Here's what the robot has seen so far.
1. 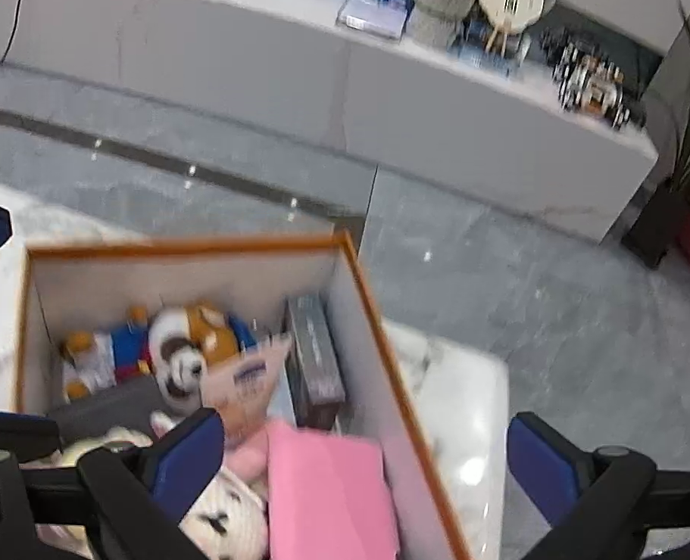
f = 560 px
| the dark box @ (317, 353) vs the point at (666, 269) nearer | the dark box @ (317, 353) |
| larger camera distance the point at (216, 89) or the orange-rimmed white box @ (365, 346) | the point at (216, 89) |
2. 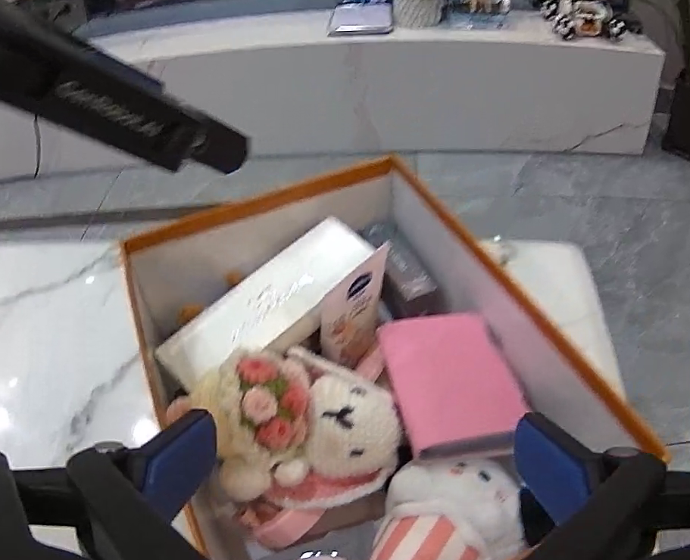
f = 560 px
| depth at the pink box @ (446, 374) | 32 cm |
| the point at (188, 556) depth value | 6 cm |
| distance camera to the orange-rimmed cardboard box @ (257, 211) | 40 cm |
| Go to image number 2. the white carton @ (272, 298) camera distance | 37 cm |
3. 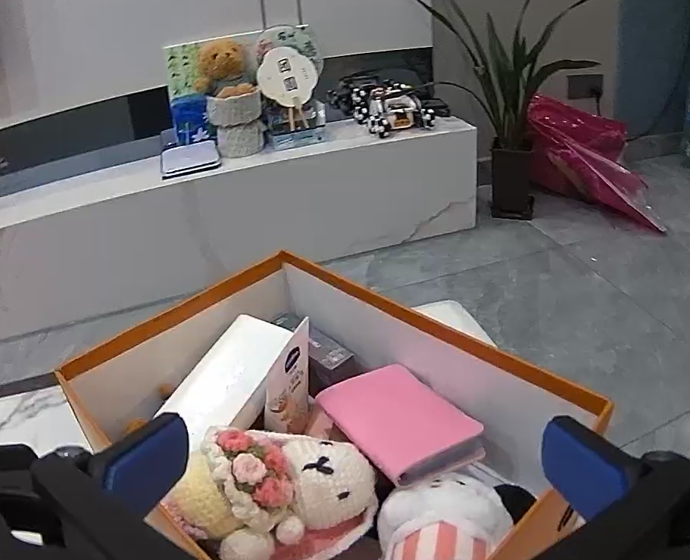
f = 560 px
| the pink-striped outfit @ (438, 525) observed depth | 28 cm |
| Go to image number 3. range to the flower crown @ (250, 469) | 27 cm |
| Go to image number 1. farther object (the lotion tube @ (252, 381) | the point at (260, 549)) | the lotion tube @ (252, 381) |
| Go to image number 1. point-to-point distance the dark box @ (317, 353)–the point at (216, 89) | 108 cm |
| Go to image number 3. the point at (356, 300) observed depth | 42 cm |
